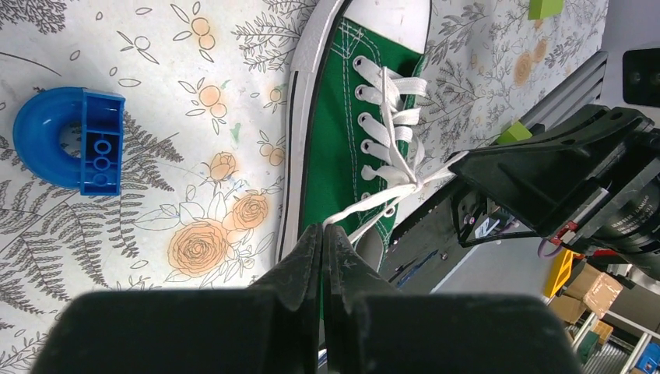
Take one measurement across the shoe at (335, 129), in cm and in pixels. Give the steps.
Physical span ≈ 8.6 cm
Endpoints: (286, 126), (414, 136)
Span in the image = √((414 - 286)² + (136 - 126)²) = 128 px
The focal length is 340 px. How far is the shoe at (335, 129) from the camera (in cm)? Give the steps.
Depth = focal length · physical span / span in the image = 340 · 8.6 / 128 = 22.8 cm
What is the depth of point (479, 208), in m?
0.42
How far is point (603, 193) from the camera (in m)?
0.23
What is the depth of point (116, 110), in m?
0.16
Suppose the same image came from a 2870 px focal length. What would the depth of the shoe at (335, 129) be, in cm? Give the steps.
Depth = focal length · physical span / span in the image = 2870 · 8.6 / 128 = 192.8 cm
